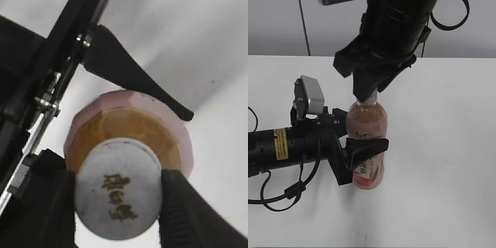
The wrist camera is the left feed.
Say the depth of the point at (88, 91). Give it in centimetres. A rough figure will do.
33 centimetres
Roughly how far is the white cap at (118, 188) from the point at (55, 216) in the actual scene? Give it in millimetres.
23 millimetres
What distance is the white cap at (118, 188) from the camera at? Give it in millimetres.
105 millimetres
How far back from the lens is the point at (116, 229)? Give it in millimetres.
106 millimetres
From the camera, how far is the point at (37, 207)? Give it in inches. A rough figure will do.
4 inches
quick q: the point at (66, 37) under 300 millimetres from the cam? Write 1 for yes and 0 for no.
1
